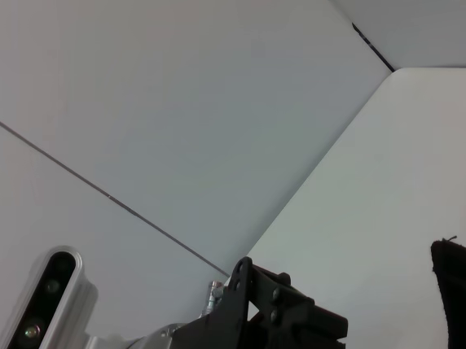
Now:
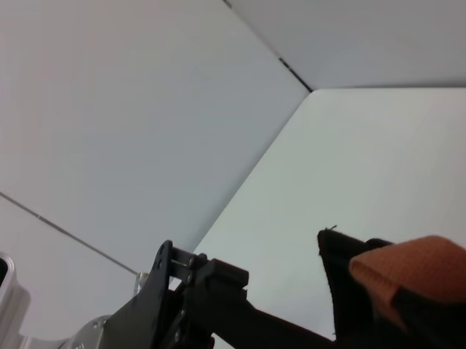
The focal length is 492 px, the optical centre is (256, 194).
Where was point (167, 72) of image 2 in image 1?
[240, 51]
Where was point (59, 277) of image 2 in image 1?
[128, 259]
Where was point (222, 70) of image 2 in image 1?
[297, 48]
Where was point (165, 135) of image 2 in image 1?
[236, 117]
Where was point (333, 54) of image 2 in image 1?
[424, 30]
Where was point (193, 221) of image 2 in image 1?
[261, 207]
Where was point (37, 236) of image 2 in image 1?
[107, 217]
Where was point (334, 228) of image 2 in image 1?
[420, 224]
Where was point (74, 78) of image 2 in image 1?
[146, 57]
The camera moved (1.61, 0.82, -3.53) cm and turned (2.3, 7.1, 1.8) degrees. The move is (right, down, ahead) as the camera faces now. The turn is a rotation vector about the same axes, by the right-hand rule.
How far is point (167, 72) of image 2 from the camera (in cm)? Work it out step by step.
Same point in image 1: (240, 51)
Lens distortion: small
With the camera's turn undone = (240, 51) rotated by (-2.3, -7.1, -1.8) degrees = (175, 72)
Shift in x = 175 - 167 = 8 px, too small to triangulate
Estimated depth: about 68.9 cm
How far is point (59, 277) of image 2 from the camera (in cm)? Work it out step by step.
Same point in image 1: (128, 259)
Lens distortion: small
With the camera's turn undone = (128, 259) rotated by (-2.3, -7.1, -1.8) degrees = (62, 288)
Shift in y = 288 - 277 = 11 px
Pixels from centre = 288 - 194 = 94 px
Depth = (focal length * move down - pixels from centre * move ahead) / shift = (492 * 0.82 - 94 * (-3.53)) / 11 = (403.44 - (-331.82)) / 11 = 735.26 / 11 = 66.8 cm
